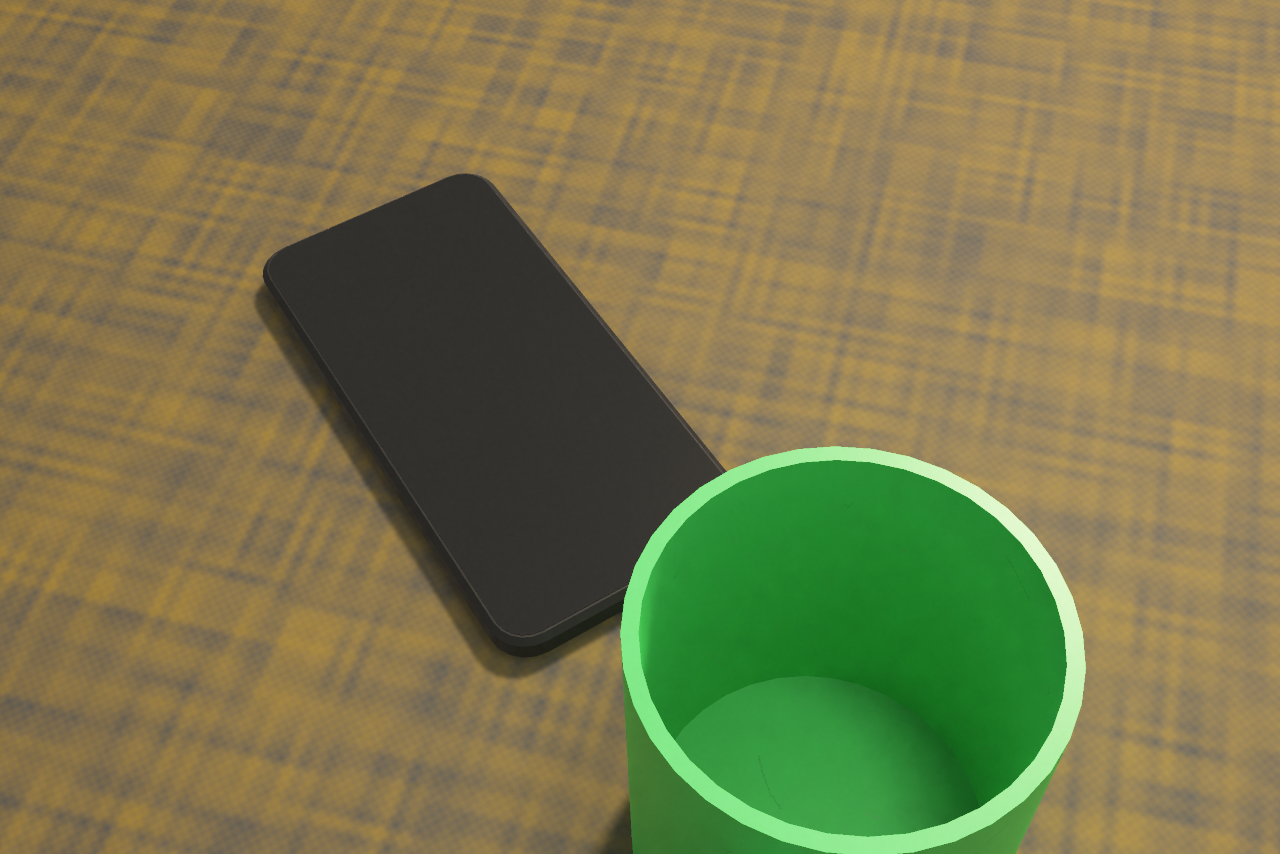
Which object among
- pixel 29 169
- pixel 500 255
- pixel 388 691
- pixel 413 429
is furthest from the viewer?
pixel 29 169

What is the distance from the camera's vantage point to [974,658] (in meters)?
0.30

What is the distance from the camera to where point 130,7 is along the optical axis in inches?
19.38

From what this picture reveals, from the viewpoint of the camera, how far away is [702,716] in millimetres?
336

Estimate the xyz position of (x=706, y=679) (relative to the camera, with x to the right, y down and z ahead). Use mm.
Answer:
(14, 54, 326)

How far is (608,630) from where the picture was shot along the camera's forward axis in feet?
1.16

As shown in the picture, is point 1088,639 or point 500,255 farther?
point 500,255

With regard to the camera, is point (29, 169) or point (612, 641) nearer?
point (612, 641)

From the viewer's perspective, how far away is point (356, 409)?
383 millimetres

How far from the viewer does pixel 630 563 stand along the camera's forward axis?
354mm

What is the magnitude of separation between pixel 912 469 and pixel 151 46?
315 mm

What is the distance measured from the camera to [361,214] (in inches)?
16.68

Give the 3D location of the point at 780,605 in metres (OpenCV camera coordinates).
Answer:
(0.029, 0.037, 0.315)

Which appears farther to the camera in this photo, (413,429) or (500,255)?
(500,255)

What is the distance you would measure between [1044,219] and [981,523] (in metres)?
0.18

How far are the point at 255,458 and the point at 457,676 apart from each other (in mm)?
82

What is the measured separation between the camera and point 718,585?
0.30m

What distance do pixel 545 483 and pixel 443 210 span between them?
97 mm

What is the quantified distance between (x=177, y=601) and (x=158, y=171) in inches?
5.81

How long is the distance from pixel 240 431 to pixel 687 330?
0.12 metres

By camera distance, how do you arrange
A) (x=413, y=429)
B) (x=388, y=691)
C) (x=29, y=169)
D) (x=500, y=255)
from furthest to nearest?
(x=29, y=169) > (x=500, y=255) > (x=413, y=429) > (x=388, y=691)

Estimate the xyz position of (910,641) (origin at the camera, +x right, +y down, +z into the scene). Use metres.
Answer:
(0.056, 0.044, 0.316)

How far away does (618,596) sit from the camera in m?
0.35
